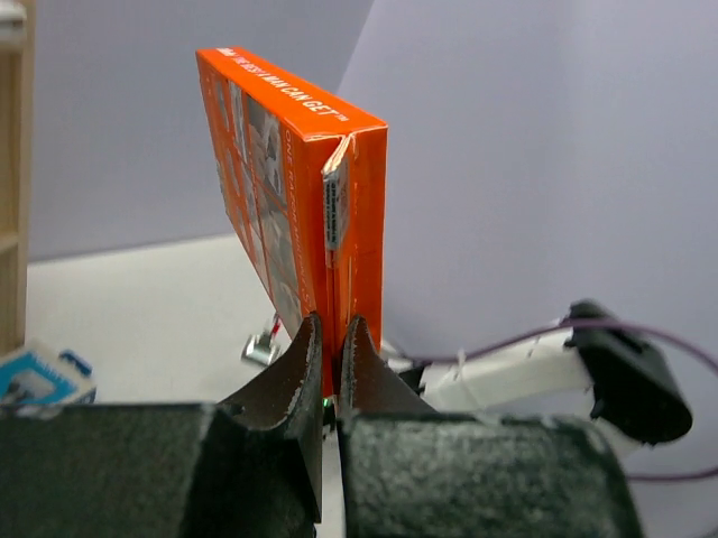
* **distance from camera to the point at (263, 240):** 0.189 m.
* **distance from camera to the point at (591, 322):** 0.412 m.
* **distance from camera to the point at (328, 300):** 0.130 m.
* **distance from camera to the point at (493, 248):** 0.830 m.
* **distance from camera to the point at (26, 187):** 0.455 m.
* **distance from camera to the point at (82, 75):** 0.604 m.
